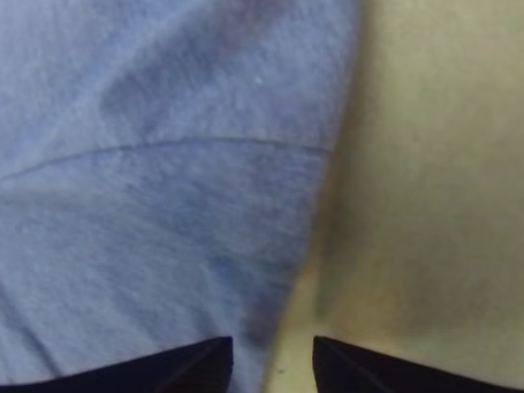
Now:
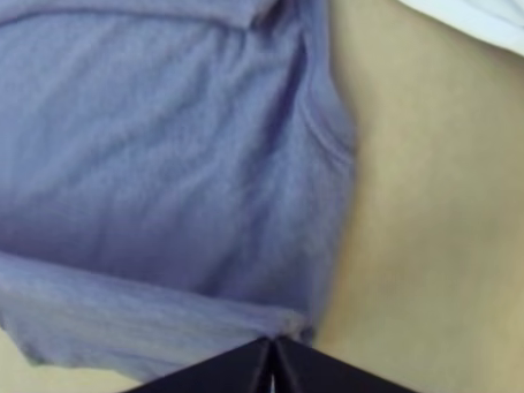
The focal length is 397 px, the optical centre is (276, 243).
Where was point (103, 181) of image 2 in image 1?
out of view
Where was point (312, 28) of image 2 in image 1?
out of view
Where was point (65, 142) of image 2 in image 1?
out of view
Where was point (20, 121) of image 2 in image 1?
out of view
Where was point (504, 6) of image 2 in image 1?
out of view
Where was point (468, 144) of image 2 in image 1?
out of view
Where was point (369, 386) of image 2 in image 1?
on the gripper
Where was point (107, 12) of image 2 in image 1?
out of view
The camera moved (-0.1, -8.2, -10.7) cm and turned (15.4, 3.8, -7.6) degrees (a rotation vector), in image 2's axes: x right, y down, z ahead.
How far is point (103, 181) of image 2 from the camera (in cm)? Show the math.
Same point in image 1: out of view, so can't triangulate
Estimated depth ≈ 20.9 cm
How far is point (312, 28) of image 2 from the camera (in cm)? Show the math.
Same point in image 1: out of view, so can't triangulate
Estimated depth ≈ 19.1 cm
